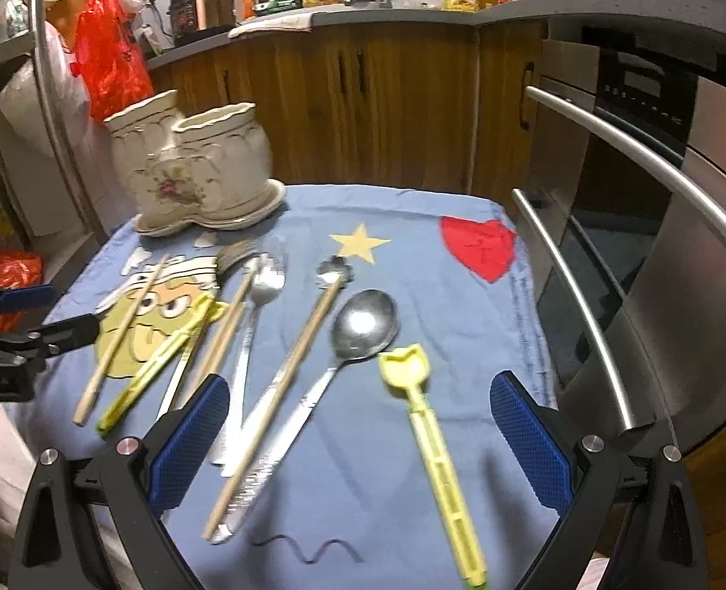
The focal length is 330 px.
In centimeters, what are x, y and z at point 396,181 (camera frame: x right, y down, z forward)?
(12.4, -42.2, 115.0)

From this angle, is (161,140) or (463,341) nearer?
(463,341)

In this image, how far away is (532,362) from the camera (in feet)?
0.585

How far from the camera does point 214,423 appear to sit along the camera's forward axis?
91 millimetres

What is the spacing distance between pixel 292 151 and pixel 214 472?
1141mm

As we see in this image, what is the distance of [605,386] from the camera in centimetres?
33.1

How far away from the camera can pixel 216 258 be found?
240 millimetres

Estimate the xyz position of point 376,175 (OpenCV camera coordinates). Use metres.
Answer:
(0.050, -0.438, 1.140)

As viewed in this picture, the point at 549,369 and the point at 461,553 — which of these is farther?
the point at 549,369

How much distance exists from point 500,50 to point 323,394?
87.4 cm

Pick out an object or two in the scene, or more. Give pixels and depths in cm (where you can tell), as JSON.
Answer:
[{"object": "cluttered counter", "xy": [413, 5]}, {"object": "steel spoon", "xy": [363, 323], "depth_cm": 20.2}, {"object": "chopstick", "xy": [292, 364], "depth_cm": 18.7}, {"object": "yellow shovel-tipped utensil", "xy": [434, 442], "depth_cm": 14.3}, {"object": "blue cartoon cloth", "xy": [413, 216], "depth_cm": 29.7}, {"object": "cream two-pot ceramic holder", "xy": [192, 174], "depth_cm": 24.7}]

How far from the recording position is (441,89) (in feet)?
2.896

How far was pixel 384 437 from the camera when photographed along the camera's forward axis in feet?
0.506

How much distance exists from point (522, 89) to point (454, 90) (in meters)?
0.459

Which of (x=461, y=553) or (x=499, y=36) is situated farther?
(x=499, y=36)

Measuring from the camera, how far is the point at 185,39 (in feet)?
2.637

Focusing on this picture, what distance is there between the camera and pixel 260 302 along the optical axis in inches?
9.19

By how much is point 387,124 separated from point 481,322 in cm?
98.9
